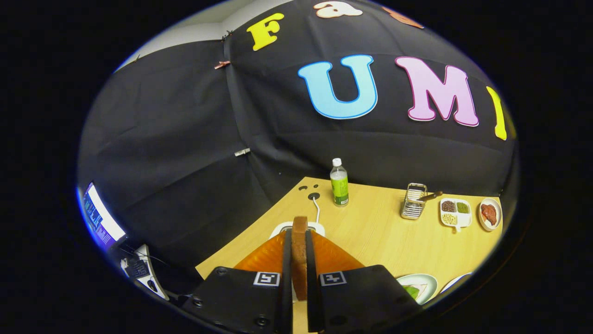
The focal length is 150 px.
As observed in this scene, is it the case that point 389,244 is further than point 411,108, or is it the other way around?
point 411,108

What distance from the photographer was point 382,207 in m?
0.504

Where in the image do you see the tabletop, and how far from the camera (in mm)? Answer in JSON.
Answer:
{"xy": [370, 232], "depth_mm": 418}

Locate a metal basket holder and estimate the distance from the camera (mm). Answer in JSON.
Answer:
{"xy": [413, 202], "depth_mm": 373}

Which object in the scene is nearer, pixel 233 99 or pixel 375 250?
pixel 375 250

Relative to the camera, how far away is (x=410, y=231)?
0.361 m

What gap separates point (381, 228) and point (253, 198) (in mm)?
800

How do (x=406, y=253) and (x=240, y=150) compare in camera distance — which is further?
(x=240, y=150)

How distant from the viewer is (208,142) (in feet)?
2.389

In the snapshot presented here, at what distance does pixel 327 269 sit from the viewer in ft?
0.257

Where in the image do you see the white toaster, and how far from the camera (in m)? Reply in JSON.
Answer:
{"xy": [318, 227], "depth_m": 0.298}

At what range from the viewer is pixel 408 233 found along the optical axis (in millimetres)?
357

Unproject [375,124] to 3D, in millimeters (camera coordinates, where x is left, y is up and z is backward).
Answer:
(-300, 225, -528)

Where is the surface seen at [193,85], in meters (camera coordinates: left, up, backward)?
(0.638, 0.602, -0.580)

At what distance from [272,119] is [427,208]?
35.05 inches

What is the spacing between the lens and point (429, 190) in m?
0.509

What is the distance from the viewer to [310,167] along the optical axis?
2.739 ft

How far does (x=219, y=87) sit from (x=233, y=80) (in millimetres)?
104

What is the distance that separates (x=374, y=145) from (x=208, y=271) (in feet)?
2.800

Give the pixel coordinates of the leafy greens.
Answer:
(411, 291)

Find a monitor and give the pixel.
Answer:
[99, 218]

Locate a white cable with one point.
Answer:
(317,207)

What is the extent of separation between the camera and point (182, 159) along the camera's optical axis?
621 millimetres
